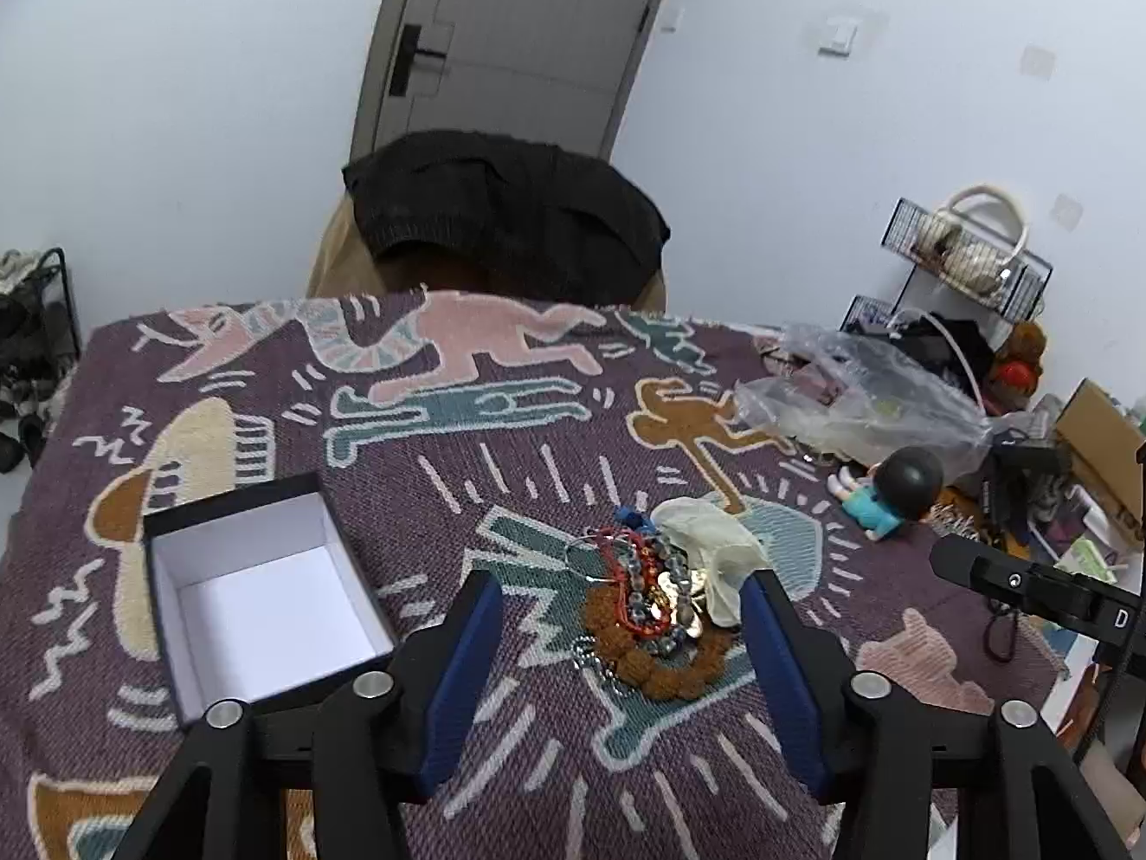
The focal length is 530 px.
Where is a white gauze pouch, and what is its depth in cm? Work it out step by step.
Location: (714, 546)
Opposite edges: (693, 567), (751, 532)
Span in pixels = √((751 − 693)² + (567 − 532)²) = 68 px
Actual span ≈ 4.0 cm
Distance = focal length × actual span / span in pixels = 530 × 4.0 / 68 = 31.2 cm
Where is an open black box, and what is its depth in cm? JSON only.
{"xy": [264, 603], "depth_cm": 22.8}
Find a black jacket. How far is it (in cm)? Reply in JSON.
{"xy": [511, 212], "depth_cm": 68.2}
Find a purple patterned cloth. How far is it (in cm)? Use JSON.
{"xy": [476, 463], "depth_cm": 37.1}
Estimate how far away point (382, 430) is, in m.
0.367
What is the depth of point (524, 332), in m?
0.538
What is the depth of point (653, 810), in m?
0.209
